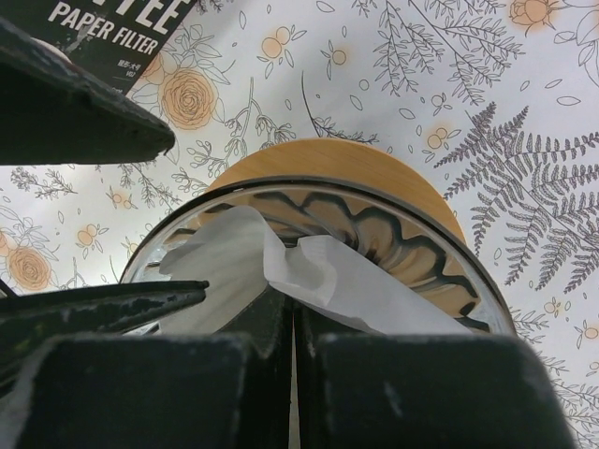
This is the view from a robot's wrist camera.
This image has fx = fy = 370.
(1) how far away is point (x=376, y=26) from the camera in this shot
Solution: 21.4 centimeters
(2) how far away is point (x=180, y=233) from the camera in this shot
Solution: 9.8 centimeters
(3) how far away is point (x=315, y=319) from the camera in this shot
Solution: 8.7 centimeters
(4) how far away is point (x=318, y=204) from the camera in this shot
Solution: 9.2 centimeters
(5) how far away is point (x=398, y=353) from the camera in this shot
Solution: 3.3 centimeters
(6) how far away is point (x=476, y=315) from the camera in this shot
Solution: 10.1 centimeters
